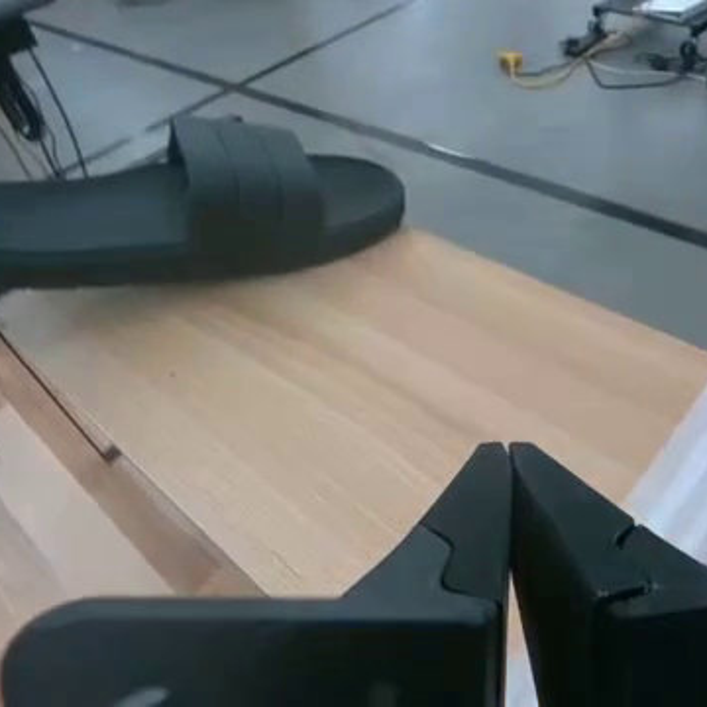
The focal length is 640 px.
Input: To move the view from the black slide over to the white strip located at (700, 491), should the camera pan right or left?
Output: Right
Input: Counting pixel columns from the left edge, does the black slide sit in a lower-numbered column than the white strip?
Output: Yes
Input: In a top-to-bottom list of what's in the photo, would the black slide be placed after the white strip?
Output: No
